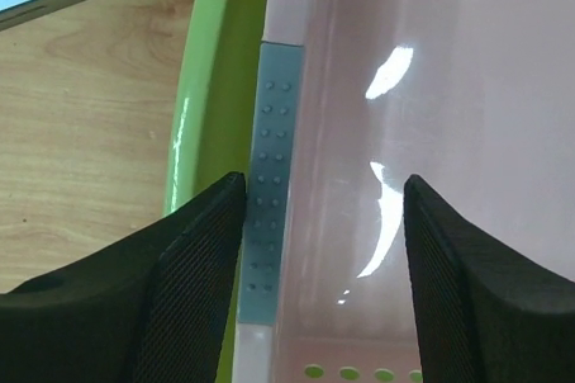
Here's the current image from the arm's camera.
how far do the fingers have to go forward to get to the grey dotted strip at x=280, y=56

0.8 inches in the pointing direction.

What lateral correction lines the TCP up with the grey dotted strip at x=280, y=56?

0.4 inches to the left to line up with the grey dotted strip at x=280, y=56.

